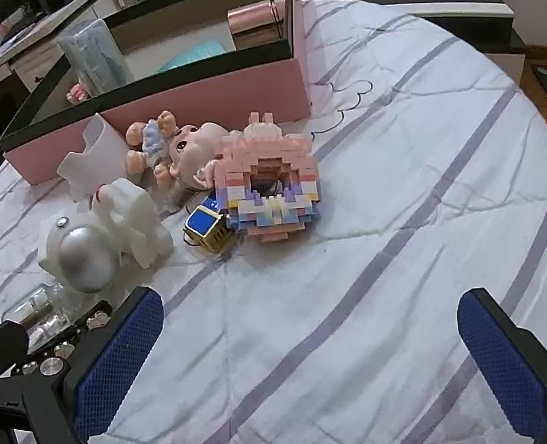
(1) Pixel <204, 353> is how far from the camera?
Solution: I'd say 0.155 m.
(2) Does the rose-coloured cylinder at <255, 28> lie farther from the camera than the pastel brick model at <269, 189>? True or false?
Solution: true
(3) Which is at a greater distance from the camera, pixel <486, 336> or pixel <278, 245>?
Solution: My answer is pixel <278, 245>.
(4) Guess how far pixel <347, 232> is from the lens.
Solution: I'd estimate 0.169 m.
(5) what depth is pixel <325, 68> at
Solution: Somewhere near 0.253 m.
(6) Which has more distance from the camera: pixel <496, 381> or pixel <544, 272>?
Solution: I think pixel <544, 272>.
